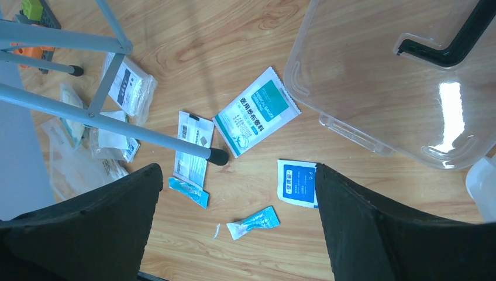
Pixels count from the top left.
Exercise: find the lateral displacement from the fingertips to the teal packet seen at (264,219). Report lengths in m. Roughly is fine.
Right 0.03 meters

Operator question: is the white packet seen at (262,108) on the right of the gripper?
Yes

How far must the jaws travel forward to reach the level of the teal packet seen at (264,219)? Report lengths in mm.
~39 millimeters

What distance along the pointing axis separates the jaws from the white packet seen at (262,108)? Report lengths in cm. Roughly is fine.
~12 centimeters

